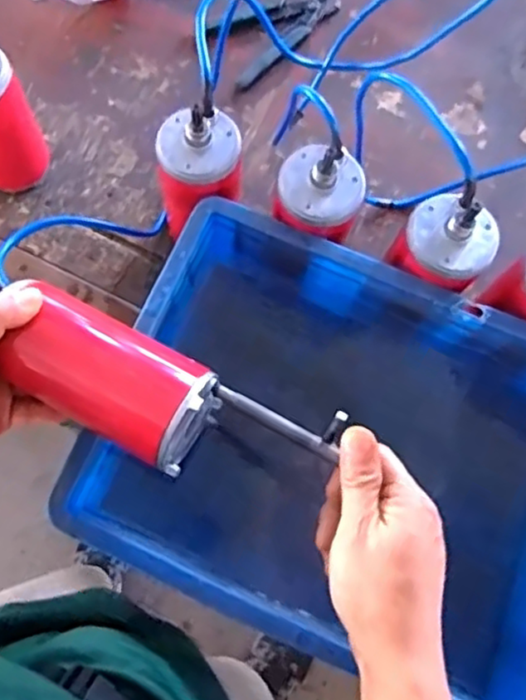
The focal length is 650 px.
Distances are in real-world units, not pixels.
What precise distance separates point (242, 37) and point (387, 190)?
0.257m

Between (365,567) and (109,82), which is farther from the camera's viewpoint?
(109,82)

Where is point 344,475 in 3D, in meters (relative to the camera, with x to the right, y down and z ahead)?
(0.051, 0.078, 0.433)

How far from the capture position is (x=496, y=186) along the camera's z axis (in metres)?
0.736

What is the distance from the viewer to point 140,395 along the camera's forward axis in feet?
1.771

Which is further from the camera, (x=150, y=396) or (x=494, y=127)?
(x=494, y=127)

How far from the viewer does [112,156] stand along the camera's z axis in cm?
72.2

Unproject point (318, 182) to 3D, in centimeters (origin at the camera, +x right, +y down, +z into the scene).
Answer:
(4.5, -14.0, 53.1)

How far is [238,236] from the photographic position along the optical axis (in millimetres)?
592

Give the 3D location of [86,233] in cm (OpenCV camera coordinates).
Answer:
(-19.3, -12.9, 69.2)

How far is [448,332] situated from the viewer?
1.968 ft

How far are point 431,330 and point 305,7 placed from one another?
0.452 metres

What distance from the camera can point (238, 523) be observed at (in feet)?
1.994

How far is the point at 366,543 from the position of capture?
1.342 feet

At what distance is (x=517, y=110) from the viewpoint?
76.5cm

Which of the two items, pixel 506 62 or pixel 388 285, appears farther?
pixel 506 62

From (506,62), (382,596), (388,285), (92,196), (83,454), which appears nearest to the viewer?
(382,596)

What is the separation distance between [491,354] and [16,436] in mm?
1050

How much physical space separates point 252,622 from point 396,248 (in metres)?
0.326

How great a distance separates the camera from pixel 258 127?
740mm

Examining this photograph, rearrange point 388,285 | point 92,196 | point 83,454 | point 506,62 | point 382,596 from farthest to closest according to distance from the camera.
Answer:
point 506,62 → point 92,196 → point 388,285 → point 83,454 → point 382,596

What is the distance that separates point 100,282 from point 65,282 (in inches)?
1.43

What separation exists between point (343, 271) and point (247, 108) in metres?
0.286
